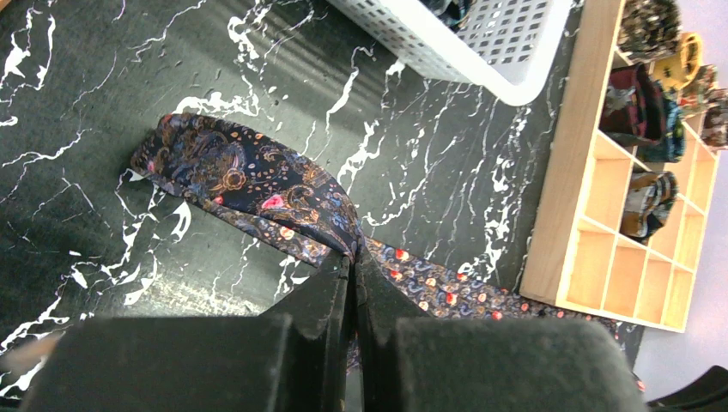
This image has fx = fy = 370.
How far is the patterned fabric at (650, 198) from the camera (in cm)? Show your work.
Physical size ~ 9.8 cm
Endpoints: (640, 241), (657, 172)
Apparent size = sqrt((657 - 640)**2 + (241 - 172)**2) = 71 px
Depth = focal length * physical size / apparent size = 370 * 9.8 / 71 = 51.1 cm
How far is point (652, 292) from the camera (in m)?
0.613
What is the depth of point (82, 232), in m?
0.231
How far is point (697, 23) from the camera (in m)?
0.572
